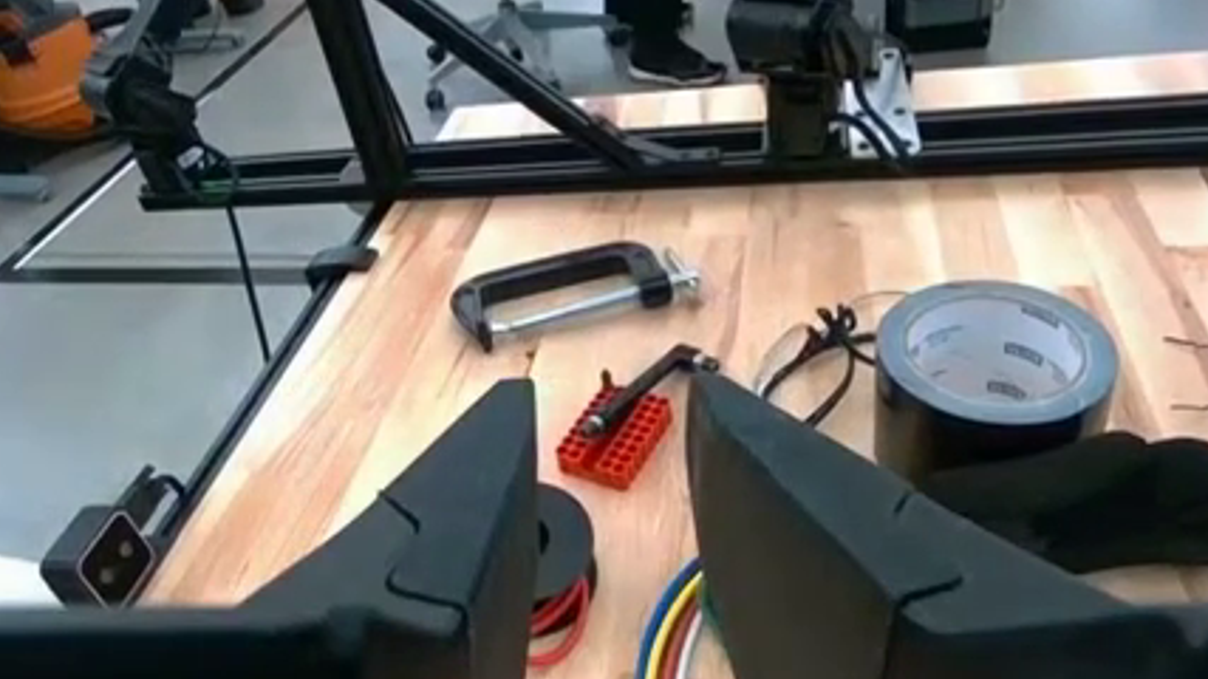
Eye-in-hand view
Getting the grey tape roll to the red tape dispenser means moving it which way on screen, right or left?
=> left
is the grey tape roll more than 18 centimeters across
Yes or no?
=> No
